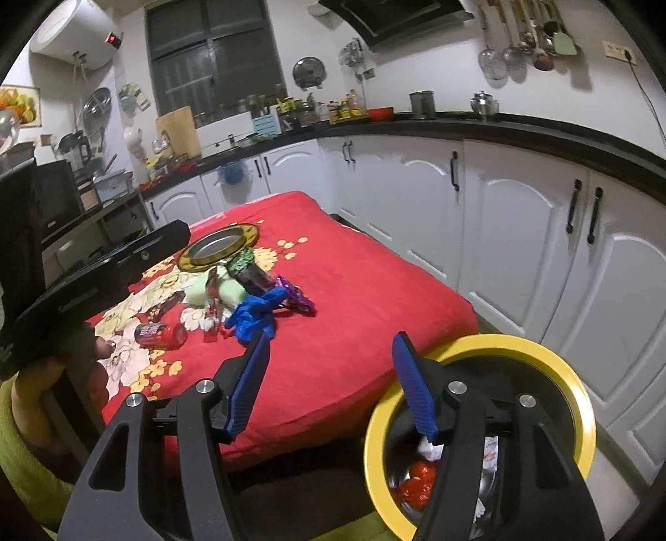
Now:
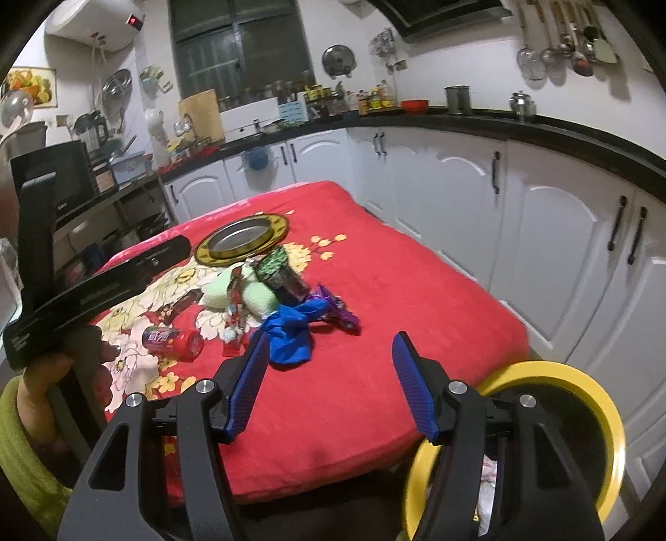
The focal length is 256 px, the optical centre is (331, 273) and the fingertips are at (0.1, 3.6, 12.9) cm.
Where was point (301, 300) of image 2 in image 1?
[266, 291]
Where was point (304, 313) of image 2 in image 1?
[267, 300]
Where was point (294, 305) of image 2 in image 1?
[259, 294]
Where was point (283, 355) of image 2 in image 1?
[250, 334]
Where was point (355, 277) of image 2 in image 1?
[313, 271]
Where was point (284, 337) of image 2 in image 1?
[251, 319]
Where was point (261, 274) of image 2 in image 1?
[231, 270]
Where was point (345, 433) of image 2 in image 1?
[302, 394]
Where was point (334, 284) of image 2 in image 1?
[295, 277]
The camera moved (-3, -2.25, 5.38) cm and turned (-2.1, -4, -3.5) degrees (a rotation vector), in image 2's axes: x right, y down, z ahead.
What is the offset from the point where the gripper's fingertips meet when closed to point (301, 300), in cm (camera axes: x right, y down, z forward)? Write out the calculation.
Same point in image 1: (266, 291)
Lens distortion: small
With the camera's turn undone = (266, 291) rotated by (2.1, 4, 3.5) degrees = (284, 278)
Disparity in y = 278 − 300 = -22 px
Pixels from centre = 278 − 273 = 5 px
Depth = (focal length × move down − pixels from centre × move ahead) / disparity = (256 × (-2.25) − 5 × 5.38) / (-22) = (-576 − 26.9) / (-22) = -602.9 / (-22) = 27.4 cm
Right of the camera = (x − centre x) × depth / focal length = (301 − 331) × 27.4 / 256 = -3.2 cm
Down from the camera = (y − centre y) × depth / focal length = (300 − 273) × 27.4 / 256 = 2.9 cm
From the fingertips = (right, down, depth) − fingertips = (-3.2, 2.9, 27.4) − (0.1, 3.6, 12.9) = (-3.3, -0.7, 14.5) cm
Would the fingertips close on that exact spot? no
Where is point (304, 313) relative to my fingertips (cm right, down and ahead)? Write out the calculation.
Same point in image 1: (267, 300)
Lens distortion: small
With the camera's turn undone = (267, 300) rotated by (2.1, 4, 3.5) degrees = (285, 287)
Disparity in y = 287 − 313 = -26 px
Pixels from centre = 287 − 273 = 14 px
Depth = (focal length × move down − pixels from centre × move ahead) / disparity = (256 × (-2.25) − 14 × 5.38) / (-26) = (-576 − 75.32) / (-26) = -651.32 / (-26) = 25.1 cm
Right of the camera = (x − centre x) × depth / focal length = (304 − 331) × 25.1 / 256 = -2.6 cm
Down from the camera = (y − centre y) × depth / focal length = (313 − 273) × 25.1 / 256 = 3.9 cm
From the fingertips = (right, down, depth) − fingertips = (-2.6, 3.9, 25.1) − (0.1, 3.6, 12.9) = (-2.7, 0.3, 12.2) cm
Would the fingertips close on that exact spot? no
